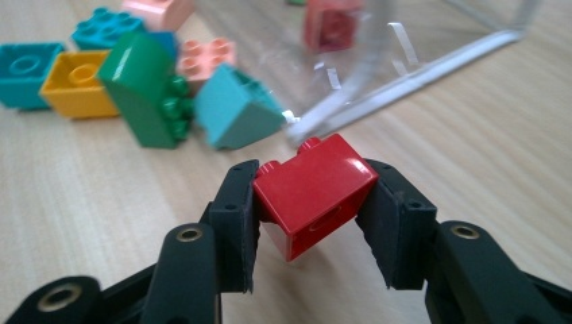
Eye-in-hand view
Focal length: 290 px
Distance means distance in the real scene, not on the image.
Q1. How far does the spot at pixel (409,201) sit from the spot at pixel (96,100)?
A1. 15.7 centimeters.

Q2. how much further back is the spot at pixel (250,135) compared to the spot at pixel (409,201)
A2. 8.3 centimeters.

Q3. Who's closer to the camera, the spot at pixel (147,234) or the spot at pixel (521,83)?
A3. The spot at pixel (147,234).

